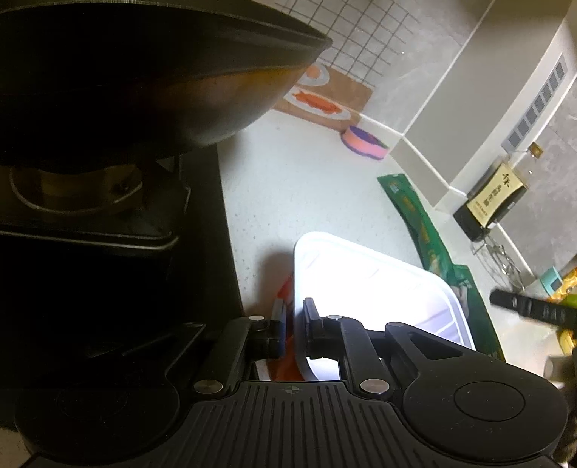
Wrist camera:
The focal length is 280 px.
The estimated depth of the spot at pixel (348, 157) from the camera is 49 centimeters.
The estimated depth of the spot at pixel (61, 202) from the camera is 16 centimeters.
Along the camera's viewing axis, the spot at pixel (445, 267) is 33 centimeters out.
